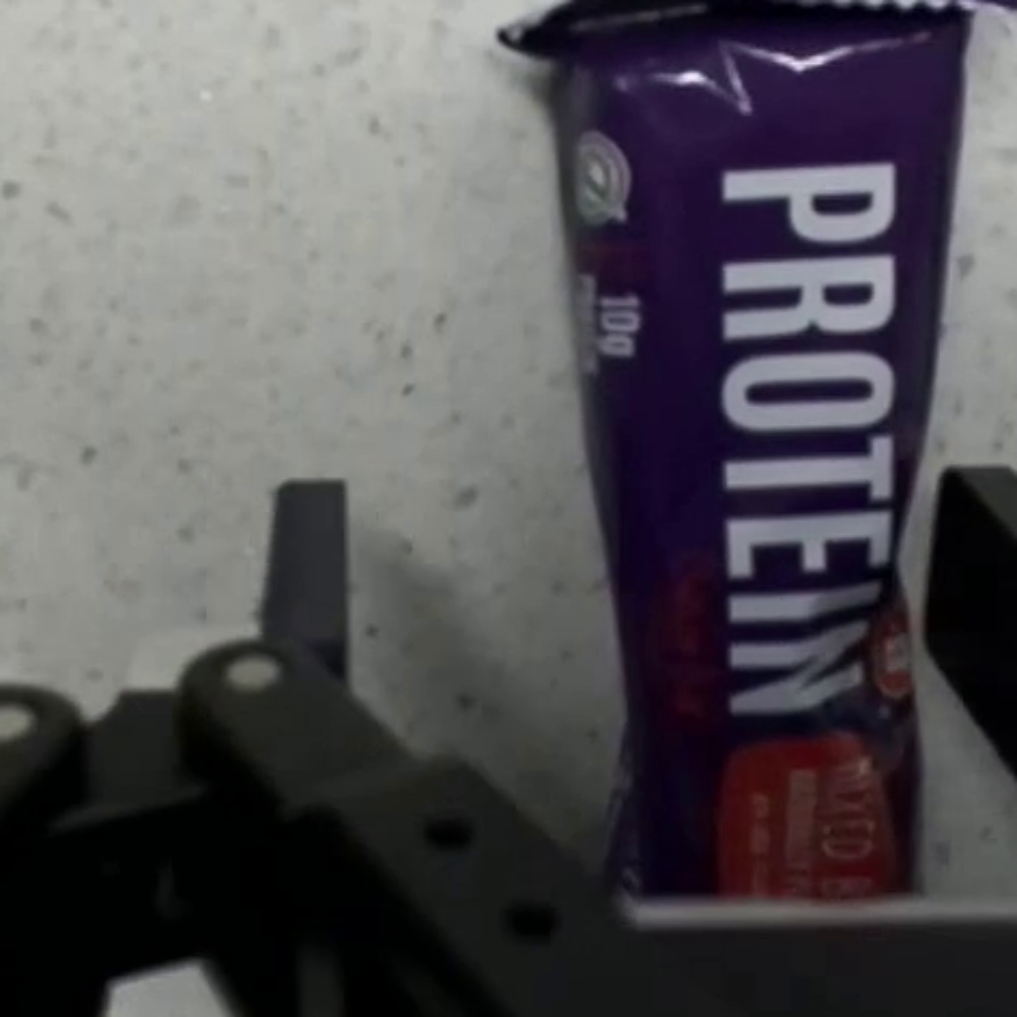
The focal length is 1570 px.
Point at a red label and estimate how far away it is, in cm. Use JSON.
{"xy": [807, 841], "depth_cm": 16.7}
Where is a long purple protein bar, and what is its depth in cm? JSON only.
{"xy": [760, 93], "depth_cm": 15.2}
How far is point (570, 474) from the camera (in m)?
0.184
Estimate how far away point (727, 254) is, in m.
0.155
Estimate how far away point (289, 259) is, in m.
0.179
